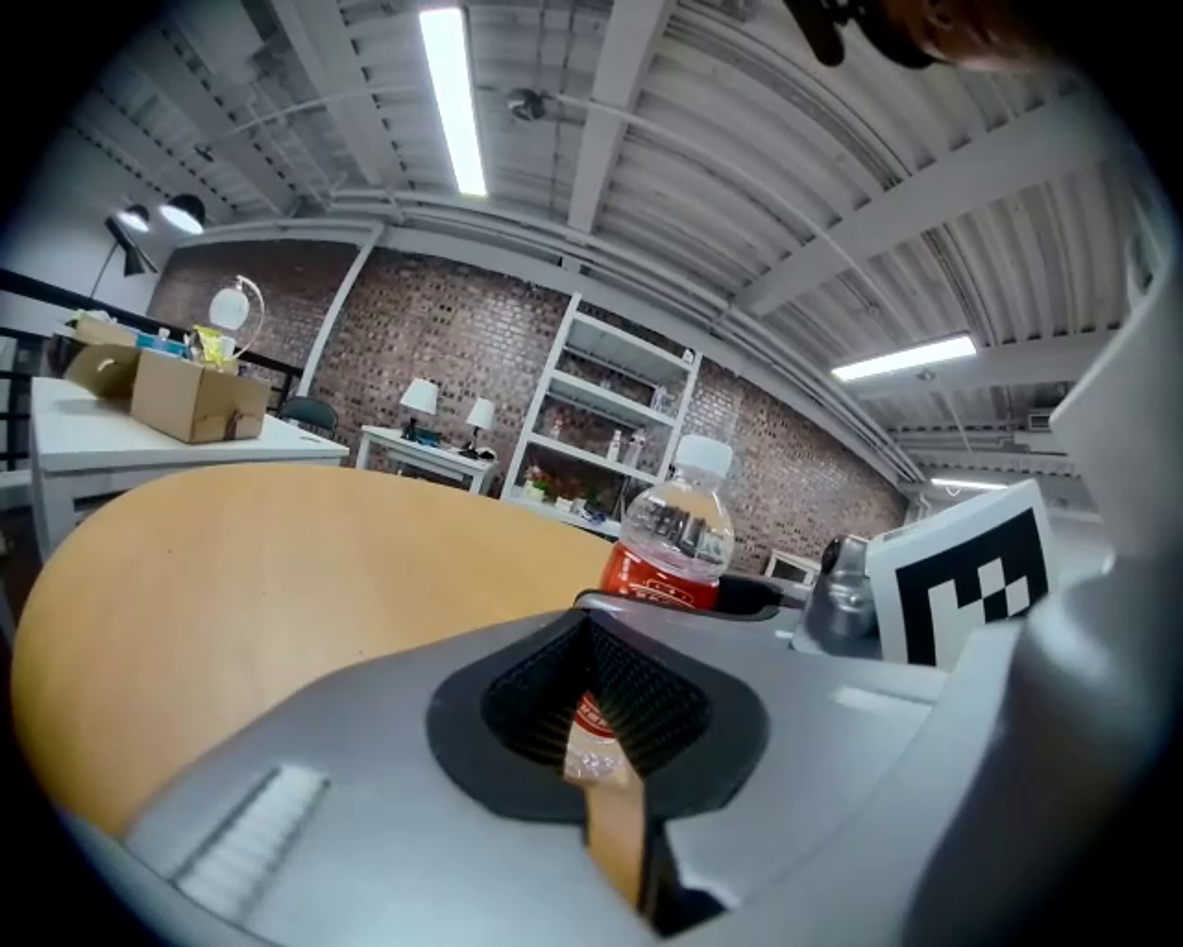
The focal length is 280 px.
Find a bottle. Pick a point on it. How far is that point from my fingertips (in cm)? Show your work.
Where the fingertips would meet: pixel (606, 600), depth ≈ 11.0 cm
Bottle: pixel (671, 553), depth ≈ 12.4 cm
Ahead = object depth − fingertip depth = 12.4 − 11.0 = 1.4 cm
Right of the fingertips ≈ 3.2 cm
Down from the fingertips ≈ -1.5 cm
Total distance = √(ahead² + right² + down²) = √(1.4² + 3.2² + (-1.5)²) = 3.8 cm
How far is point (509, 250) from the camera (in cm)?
213.9
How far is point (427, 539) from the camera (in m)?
0.44
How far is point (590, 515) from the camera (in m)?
1.87
